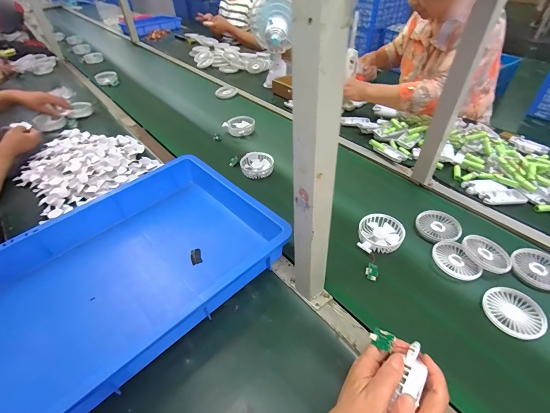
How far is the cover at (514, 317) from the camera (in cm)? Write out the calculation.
Edges: (485, 292), (544, 334)
Physical size ≈ 12.3 cm
Size in the image = √((544 − 485)² + (334 − 292)²) = 72 px
Focal length ≈ 300 px
Depth = focal length × physical size ÷ size in the image = 300 × 12.3 ÷ 72 = 51.2 cm
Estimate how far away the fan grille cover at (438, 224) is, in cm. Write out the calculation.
Edges: (415, 226), (461, 226)
Physical size ≈ 9.9 cm
Size in the image = 461 − 415 = 46 px
Depth = focal length × physical size ÷ size in the image = 300 × 9.9 ÷ 46 = 64.6 cm
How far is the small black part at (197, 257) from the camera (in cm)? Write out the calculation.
Edges: (196, 248), (196, 264)
Physical size ≈ 3.4 cm
Size in the image = 264 − 248 = 16 px
Depth = focal length × physical size ÷ size in the image = 300 × 3.4 ÷ 16 = 63.8 cm
